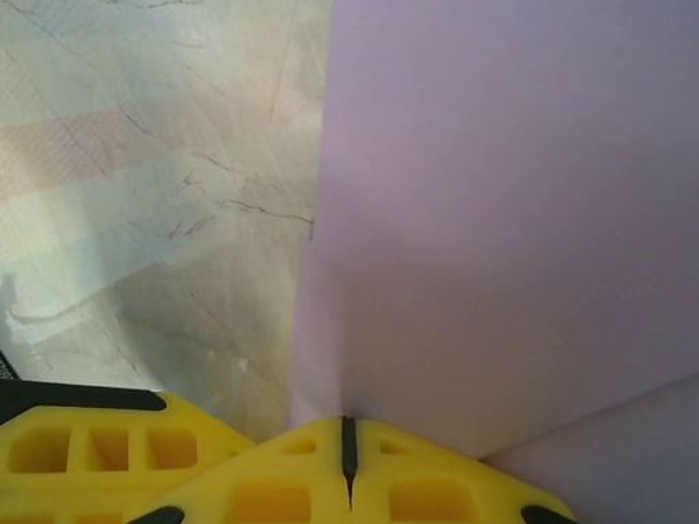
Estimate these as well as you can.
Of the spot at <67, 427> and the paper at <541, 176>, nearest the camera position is the paper at <541, 176>.
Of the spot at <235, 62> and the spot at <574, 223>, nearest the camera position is the spot at <574, 223>.
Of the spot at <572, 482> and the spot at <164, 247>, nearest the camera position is the spot at <572, 482>.
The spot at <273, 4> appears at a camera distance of 7.1 cm.
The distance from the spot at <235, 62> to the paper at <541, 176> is 5.0 cm.
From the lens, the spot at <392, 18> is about 5.9 cm away.
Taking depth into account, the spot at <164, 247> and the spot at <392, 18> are 8.1 cm apart.
